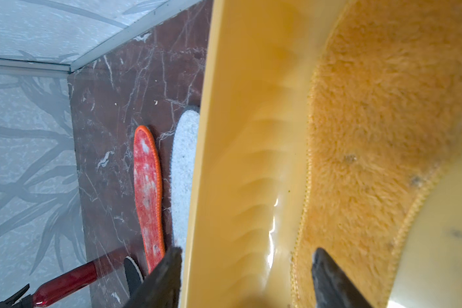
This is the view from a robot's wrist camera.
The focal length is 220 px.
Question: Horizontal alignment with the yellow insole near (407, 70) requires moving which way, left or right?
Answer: right

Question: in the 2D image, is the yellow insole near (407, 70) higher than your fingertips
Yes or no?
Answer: yes

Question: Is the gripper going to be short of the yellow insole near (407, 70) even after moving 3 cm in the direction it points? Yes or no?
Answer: yes

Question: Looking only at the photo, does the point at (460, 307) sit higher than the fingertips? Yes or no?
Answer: no

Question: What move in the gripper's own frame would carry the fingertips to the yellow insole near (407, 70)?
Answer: right 8.0 cm; up 6.4 cm; forward 4.8 cm

